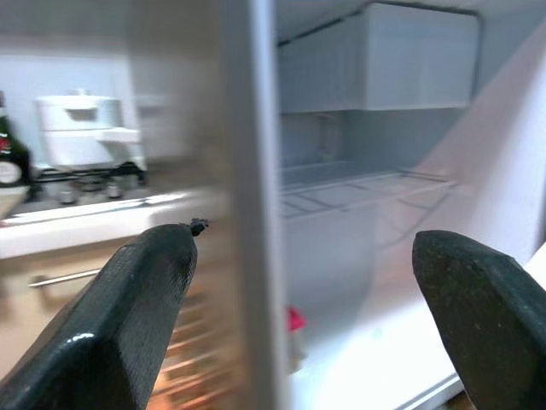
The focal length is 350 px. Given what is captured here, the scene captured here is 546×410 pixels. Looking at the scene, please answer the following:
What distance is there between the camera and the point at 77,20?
35.76 inches

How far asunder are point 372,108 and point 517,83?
0.553ft

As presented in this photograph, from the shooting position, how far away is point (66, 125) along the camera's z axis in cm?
80.3

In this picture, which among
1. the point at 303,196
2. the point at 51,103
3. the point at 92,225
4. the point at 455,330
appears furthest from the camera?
the point at 51,103

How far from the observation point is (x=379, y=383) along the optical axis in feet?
1.207

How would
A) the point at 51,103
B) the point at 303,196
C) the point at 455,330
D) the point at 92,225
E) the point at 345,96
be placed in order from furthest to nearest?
the point at 51,103 > the point at 92,225 > the point at 303,196 > the point at 345,96 > the point at 455,330

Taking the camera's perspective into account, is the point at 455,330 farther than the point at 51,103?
No

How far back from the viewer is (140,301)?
0.211 feet

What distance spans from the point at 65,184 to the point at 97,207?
0.826 feet

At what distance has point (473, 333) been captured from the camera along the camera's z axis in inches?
2.86

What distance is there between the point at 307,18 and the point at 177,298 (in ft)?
1.181

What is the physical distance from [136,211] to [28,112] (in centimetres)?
45.3

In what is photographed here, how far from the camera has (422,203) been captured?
20.15 inches

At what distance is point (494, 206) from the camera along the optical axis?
420mm

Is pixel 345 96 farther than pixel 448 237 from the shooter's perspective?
Yes

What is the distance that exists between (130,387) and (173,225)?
0.137 feet

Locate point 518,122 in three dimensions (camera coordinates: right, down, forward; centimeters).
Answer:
(26.8, -9.1, 37.8)

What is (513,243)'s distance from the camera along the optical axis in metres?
0.408

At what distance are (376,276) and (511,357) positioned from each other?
1.653ft

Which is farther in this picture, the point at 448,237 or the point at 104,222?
the point at 104,222

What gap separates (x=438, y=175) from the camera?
48.1 cm

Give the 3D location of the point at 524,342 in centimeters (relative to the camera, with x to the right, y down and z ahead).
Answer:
(4.3, 2.4, 5.9)

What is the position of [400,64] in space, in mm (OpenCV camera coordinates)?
(128, -144, 352)
